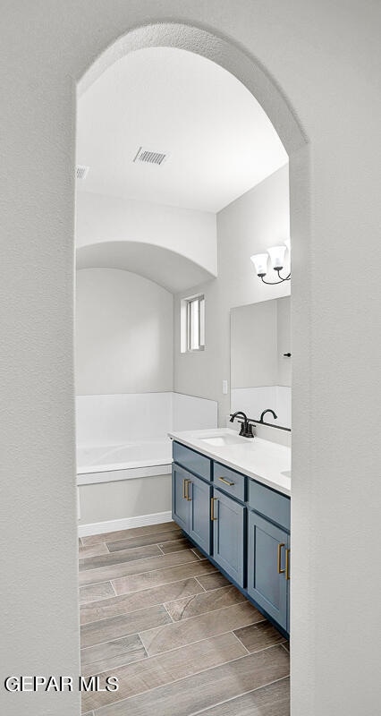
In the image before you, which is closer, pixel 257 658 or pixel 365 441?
pixel 365 441

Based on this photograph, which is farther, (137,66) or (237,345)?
(237,345)

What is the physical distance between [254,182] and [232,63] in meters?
1.99

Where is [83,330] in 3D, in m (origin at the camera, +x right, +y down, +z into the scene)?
(-1.16, -0.29, 4.58)

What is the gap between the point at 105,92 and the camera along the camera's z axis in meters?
2.13

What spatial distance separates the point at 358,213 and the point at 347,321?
14.2 inches

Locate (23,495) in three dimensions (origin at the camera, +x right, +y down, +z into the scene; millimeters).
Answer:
(-371, 305, 942)

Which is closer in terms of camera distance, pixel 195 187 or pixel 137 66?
pixel 137 66

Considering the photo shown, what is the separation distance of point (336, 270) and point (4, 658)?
4.43 ft

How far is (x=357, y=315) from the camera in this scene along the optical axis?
1.40 m

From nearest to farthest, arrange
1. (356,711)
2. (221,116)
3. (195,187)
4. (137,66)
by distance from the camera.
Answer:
(356,711), (137,66), (221,116), (195,187)

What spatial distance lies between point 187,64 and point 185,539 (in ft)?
10.5

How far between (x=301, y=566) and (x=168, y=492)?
105 inches

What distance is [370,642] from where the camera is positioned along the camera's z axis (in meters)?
1.41

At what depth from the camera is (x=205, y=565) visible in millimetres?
3000

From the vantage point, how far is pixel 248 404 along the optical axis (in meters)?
3.37

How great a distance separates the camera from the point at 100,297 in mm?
4668

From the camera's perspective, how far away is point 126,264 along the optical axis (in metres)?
4.42

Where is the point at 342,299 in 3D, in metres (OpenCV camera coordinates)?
(0.49, -0.19, 1.37)

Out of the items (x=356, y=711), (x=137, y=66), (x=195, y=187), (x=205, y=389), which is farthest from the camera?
(x=205, y=389)

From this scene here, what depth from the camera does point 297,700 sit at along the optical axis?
1.37 metres

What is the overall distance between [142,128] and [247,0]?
136 centimetres

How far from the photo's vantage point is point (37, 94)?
952 mm
